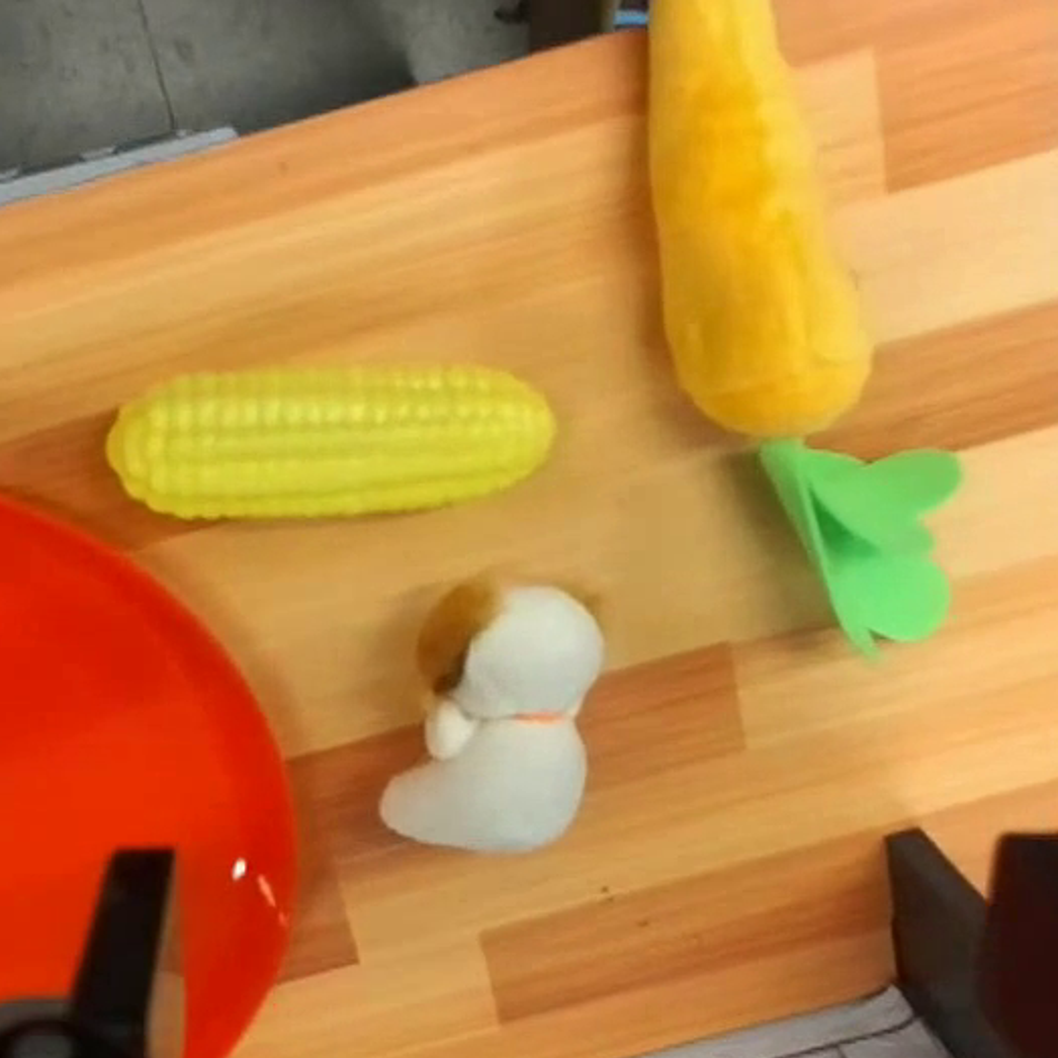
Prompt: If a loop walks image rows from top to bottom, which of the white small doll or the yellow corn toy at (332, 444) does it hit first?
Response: the yellow corn toy

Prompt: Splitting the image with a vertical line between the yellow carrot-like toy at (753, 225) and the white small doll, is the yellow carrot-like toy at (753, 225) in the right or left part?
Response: right

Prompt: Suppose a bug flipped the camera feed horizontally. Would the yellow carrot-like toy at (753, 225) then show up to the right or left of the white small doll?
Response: left

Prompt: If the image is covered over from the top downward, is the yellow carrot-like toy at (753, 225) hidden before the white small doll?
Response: yes

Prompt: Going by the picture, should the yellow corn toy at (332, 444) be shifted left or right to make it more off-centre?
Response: left

